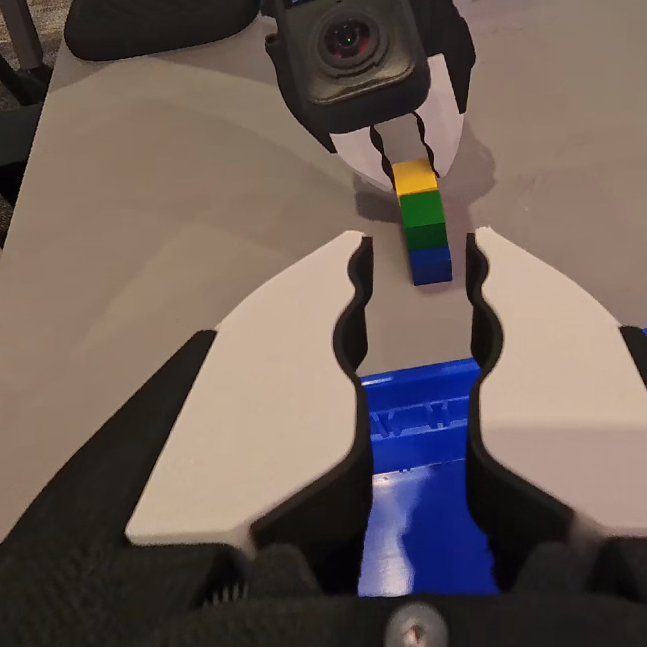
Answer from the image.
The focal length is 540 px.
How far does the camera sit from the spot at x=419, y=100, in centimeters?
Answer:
Maybe 17.4 cm.
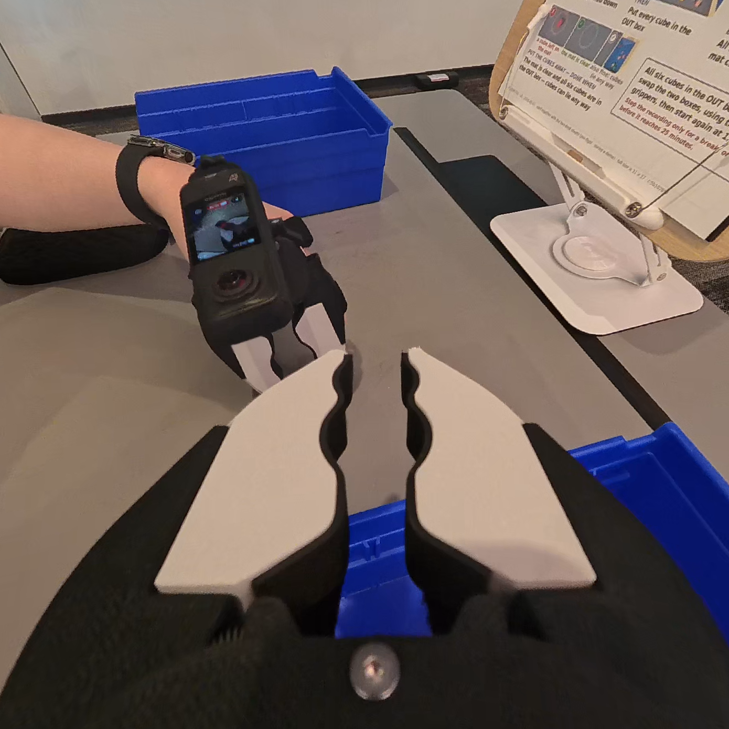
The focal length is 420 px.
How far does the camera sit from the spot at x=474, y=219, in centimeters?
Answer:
Maybe 56.3 cm.
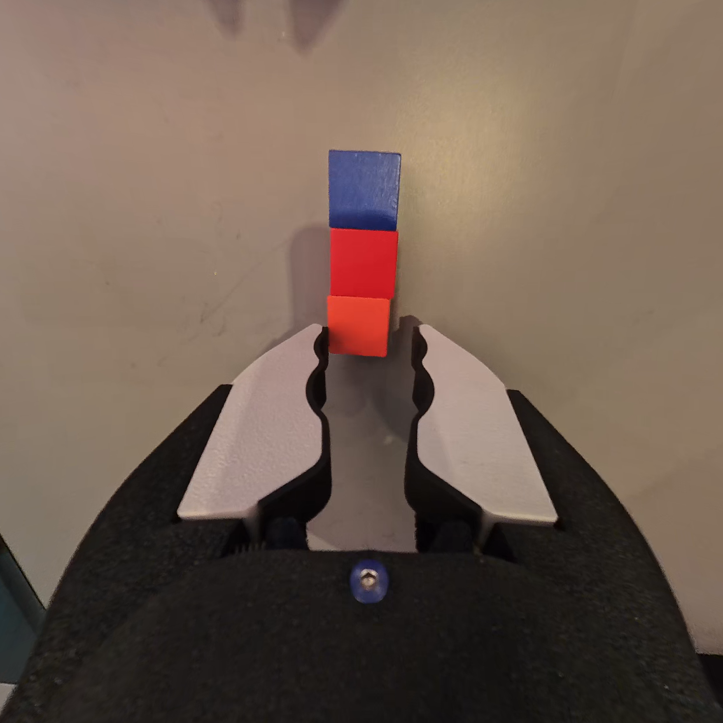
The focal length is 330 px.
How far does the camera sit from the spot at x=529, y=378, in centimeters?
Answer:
Maybe 16.3 cm.
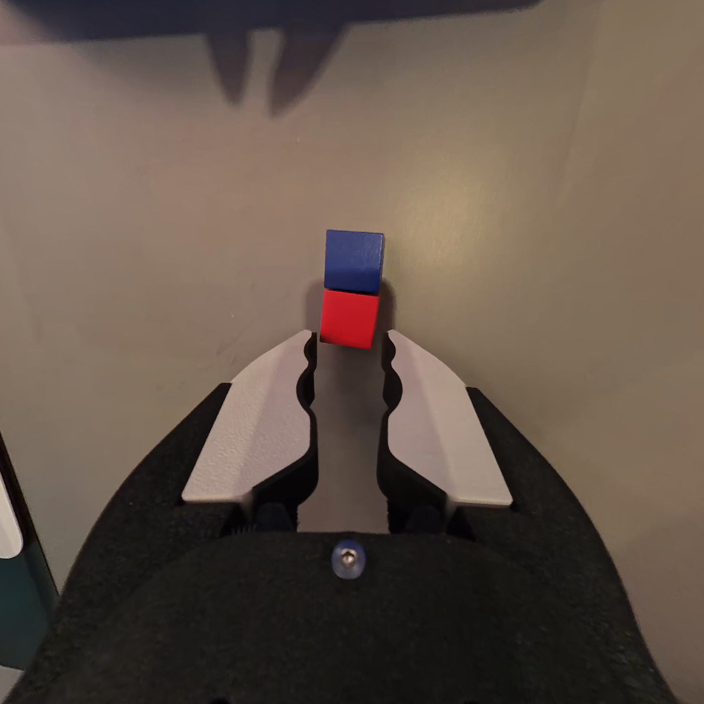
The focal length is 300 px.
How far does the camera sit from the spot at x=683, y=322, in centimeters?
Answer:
Maybe 14.0 cm.
